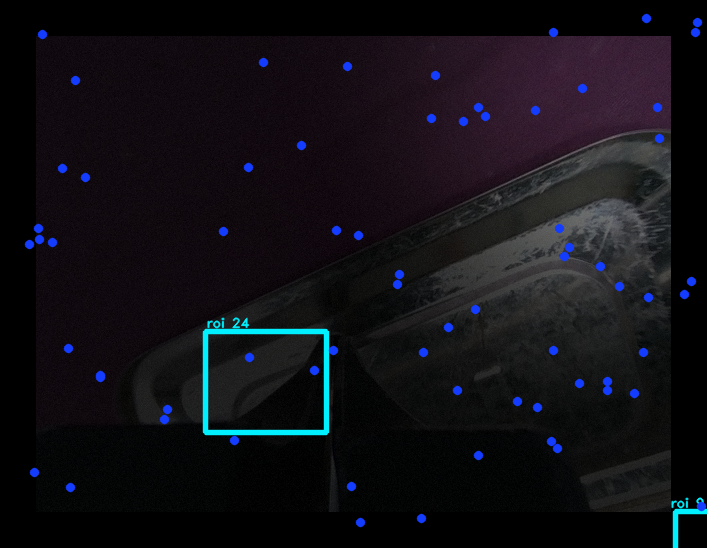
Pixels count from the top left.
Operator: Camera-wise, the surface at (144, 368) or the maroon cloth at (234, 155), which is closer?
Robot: the maroon cloth at (234, 155)
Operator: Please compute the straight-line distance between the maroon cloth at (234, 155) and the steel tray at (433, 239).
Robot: 78 mm
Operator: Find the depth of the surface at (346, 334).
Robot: 157 mm
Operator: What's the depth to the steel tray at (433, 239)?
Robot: 142 mm
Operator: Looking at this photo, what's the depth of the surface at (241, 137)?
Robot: 135 mm
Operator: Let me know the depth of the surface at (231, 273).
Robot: 152 mm
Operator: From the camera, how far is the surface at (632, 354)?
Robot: 151 mm
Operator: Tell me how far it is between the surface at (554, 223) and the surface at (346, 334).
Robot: 89 mm
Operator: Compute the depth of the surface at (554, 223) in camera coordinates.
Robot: 137 mm
